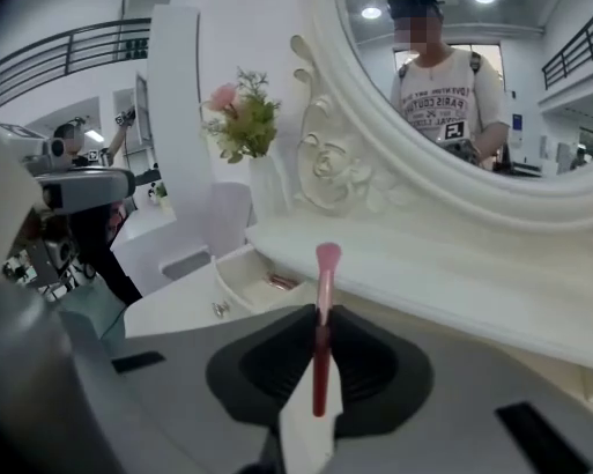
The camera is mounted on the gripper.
Of the makeup brush seen at <323, 334> and the spot at <199, 278>, which lies nearer to the camera?
Answer: the makeup brush seen at <323, 334>
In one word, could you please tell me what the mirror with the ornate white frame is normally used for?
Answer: Reflection
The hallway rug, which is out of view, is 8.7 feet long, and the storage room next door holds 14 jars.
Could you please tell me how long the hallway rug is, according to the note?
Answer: 8.7 feet
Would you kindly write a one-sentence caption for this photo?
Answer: A robot gripper holds a pink brush in front of a white vanity with an open drawer and a vase of flowers.
Tell me how far into the scene the spot at <313, 206> sits, measured from the camera.
Answer: roughly 32.9 centimeters
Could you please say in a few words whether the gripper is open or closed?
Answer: Closed, holding an object
